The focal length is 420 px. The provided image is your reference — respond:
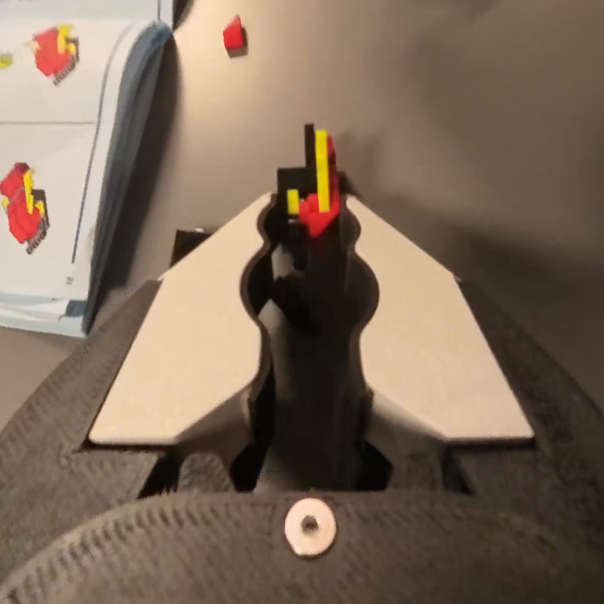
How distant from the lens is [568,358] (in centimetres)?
13.4

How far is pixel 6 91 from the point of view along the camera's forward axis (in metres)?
0.154

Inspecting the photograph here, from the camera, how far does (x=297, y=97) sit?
0.161 m

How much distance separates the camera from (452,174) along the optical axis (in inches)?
5.80

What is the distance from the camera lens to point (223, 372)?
7.7cm

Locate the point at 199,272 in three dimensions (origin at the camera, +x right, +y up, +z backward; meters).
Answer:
(-0.024, 0.008, -0.098)

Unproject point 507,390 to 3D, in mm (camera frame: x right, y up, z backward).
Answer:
(35, -14, -73)

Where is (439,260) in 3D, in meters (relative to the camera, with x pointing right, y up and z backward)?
(0.049, 0.016, -0.144)

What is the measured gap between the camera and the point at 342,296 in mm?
146

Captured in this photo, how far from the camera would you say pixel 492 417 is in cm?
6.9

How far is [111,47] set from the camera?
14.9 cm

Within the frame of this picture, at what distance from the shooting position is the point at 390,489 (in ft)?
0.197
